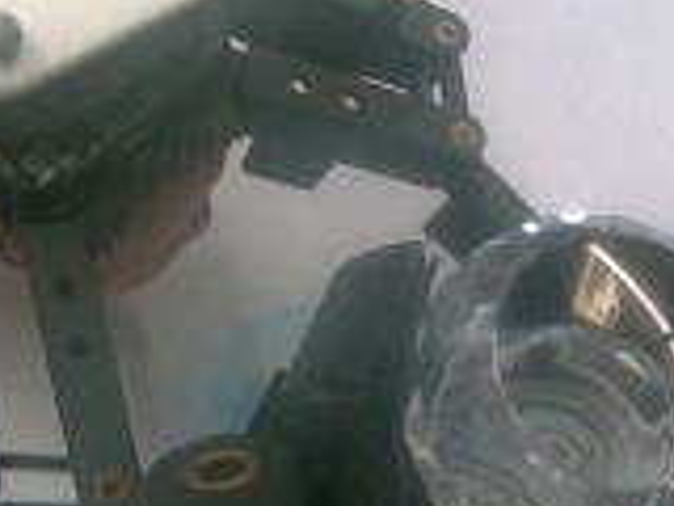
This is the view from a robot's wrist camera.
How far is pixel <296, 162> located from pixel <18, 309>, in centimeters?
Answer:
Best guess: 13cm.
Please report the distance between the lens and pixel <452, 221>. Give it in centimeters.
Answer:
I'd estimate 19cm.
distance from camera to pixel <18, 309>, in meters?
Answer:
0.29m, roughly.
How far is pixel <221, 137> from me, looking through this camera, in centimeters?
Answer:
I'd estimate 19cm.
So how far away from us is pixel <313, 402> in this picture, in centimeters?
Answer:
Approximately 7cm.
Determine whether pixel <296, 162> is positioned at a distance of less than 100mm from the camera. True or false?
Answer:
False.
